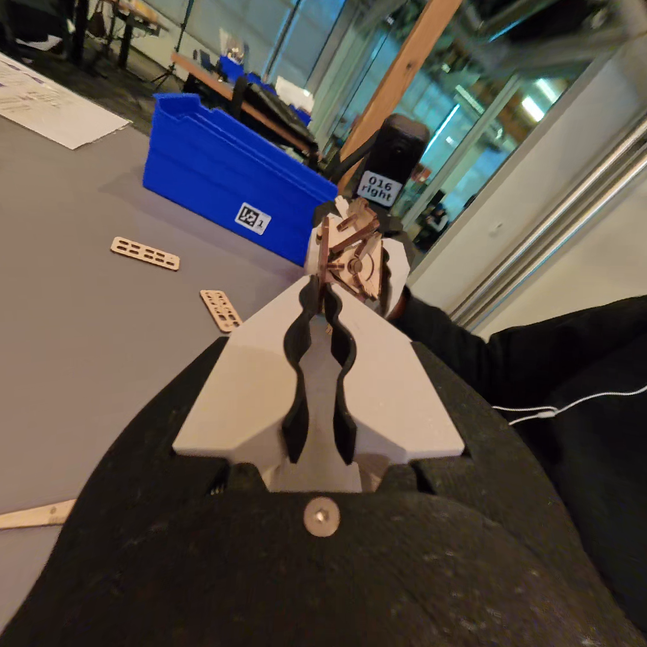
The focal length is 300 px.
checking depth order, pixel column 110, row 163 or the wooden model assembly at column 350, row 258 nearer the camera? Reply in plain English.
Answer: The wooden model assembly at column 350, row 258, by the look of it.
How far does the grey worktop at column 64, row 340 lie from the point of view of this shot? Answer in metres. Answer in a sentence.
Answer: It's about 0.181 m away.
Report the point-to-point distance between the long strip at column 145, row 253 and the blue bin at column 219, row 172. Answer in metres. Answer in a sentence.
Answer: The distance is about 0.152 m.
